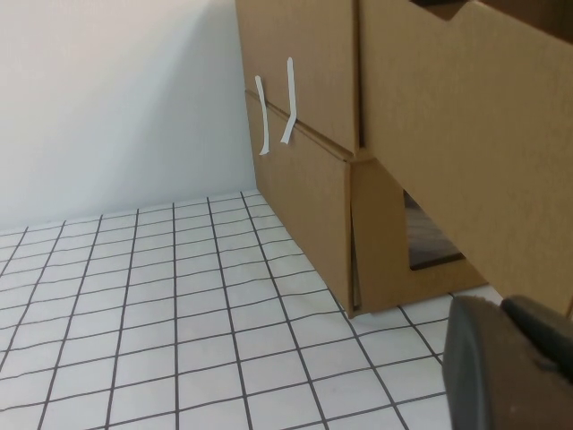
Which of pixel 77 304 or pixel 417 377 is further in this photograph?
pixel 77 304

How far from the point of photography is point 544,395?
79 millimetres

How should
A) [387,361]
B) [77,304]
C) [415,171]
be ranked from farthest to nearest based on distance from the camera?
[77,304] > [387,361] > [415,171]

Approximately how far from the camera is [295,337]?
17.41 inches

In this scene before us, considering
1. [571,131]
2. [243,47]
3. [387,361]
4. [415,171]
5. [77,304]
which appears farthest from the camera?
[243,47]

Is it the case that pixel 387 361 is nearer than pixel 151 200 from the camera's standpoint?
Yes

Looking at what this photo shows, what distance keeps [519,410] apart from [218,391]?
1.118ft

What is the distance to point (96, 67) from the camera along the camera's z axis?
26.06 inches

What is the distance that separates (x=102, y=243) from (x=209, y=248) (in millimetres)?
140

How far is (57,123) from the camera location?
26.71 inches

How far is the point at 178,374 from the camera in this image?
0.414m

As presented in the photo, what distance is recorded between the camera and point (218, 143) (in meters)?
0.737

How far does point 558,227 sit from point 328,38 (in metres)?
0.238

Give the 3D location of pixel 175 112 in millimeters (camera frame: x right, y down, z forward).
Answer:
(-138, -143, 706)

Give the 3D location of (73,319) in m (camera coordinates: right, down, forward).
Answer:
(-0.190, 0.089, 0.502)

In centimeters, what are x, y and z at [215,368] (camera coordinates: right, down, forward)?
(-5.0, 11.2, 41.7)

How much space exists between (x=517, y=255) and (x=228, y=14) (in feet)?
1.761

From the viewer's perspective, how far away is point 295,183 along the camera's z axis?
1.807ft

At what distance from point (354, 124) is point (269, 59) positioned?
219mm

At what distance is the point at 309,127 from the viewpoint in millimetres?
481

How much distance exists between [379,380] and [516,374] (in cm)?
31.6

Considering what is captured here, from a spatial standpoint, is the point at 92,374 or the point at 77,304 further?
the point at 77,304

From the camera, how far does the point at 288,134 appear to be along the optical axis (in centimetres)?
52.8
